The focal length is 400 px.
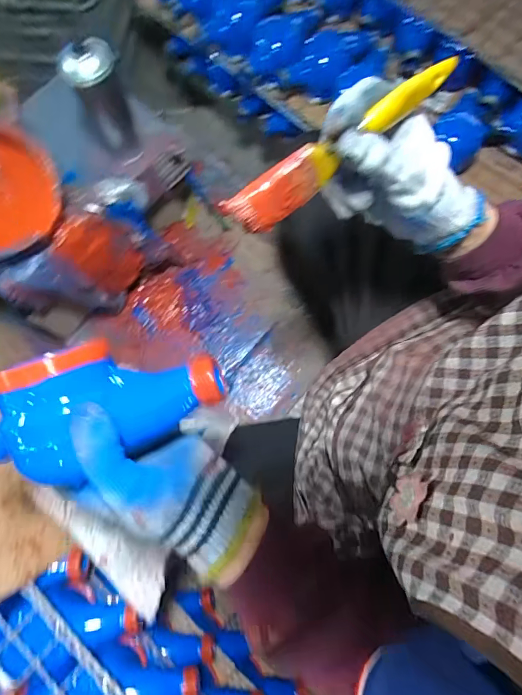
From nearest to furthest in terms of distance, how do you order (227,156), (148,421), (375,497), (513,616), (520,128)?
(513,616), (148,421), (375,497), (520,128), (227,156)

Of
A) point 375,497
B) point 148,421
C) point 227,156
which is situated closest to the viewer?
point 148,421

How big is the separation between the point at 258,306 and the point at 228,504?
2.089ft

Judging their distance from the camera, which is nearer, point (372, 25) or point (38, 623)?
point (38, 623)

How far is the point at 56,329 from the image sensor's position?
2.666 feet

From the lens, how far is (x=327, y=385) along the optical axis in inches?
20.60

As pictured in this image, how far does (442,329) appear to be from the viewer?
0.439 metres

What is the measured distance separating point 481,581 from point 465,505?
1.82 inches

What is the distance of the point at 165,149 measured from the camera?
2.197 ft

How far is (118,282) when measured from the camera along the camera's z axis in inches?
29.76

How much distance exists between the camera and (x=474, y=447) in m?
0.243

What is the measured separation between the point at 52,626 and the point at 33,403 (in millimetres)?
303

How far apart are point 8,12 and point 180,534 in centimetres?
107.0

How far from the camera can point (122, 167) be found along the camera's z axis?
0.671m

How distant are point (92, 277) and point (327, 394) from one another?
1.465 feet

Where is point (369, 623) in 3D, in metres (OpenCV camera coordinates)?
(0.075, 0.191, 0.274)

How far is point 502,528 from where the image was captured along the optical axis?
19.5 cm

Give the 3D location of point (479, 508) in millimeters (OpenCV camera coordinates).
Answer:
(116, 86, 210)

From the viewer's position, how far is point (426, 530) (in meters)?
0.244

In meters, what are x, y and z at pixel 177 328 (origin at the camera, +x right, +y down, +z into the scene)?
(-0.179, -0.041, 0.847)

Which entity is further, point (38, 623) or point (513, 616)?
point (38, 623)

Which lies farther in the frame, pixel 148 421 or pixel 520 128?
pixel 520 128

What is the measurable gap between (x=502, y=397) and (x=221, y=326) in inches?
25.38
